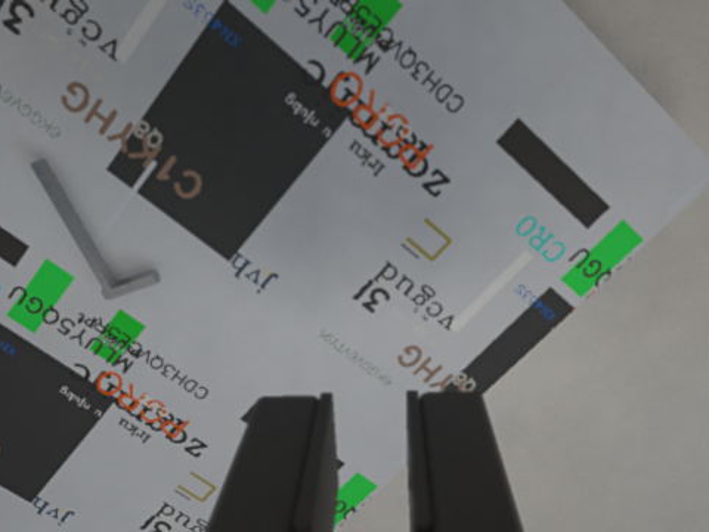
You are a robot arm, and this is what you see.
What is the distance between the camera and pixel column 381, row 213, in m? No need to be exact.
0.13 m
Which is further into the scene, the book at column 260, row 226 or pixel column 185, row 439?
Pixel column 185, row 439
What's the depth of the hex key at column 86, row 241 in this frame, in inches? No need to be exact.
5 in
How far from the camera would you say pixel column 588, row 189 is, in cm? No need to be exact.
13 cm
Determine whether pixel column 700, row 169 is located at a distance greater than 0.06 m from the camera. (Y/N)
Y
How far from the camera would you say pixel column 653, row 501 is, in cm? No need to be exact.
19 cm
